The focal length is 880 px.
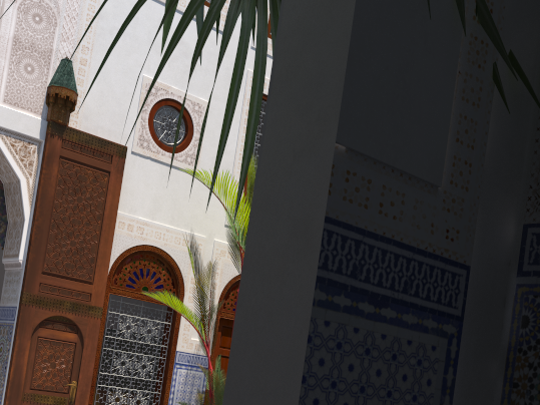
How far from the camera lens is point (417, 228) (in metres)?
1.39

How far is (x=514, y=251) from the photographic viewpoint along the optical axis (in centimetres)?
157

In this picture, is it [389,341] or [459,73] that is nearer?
[389,341]

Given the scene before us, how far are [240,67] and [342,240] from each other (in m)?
0.95

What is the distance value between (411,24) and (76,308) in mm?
4917

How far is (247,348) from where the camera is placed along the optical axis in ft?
3.66

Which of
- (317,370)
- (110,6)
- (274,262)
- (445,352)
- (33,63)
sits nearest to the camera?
(274,262)

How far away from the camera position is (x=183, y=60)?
680 centimetres

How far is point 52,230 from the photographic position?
5.93 m

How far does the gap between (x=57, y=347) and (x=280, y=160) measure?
16.5ft

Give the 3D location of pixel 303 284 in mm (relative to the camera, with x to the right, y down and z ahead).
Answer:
(40, 98, 1063)

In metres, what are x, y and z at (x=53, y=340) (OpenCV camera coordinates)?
(-1.44, 0.91, 5.86)

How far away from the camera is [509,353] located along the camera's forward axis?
4.98 feet

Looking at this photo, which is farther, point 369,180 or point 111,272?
point 111,272

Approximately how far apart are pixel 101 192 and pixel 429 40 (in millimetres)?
4965

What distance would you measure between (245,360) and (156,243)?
17.8ft

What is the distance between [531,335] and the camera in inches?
58.8

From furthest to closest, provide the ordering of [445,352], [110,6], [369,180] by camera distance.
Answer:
[110,6] > [445,352] > [369,180]

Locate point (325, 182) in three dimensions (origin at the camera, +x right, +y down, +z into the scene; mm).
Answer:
(67, -23, 1080)

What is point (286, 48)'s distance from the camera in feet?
3.98

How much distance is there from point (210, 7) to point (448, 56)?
0.79 m

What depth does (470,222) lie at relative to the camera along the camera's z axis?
4.85 feet

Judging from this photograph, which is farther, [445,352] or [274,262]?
[445,352]
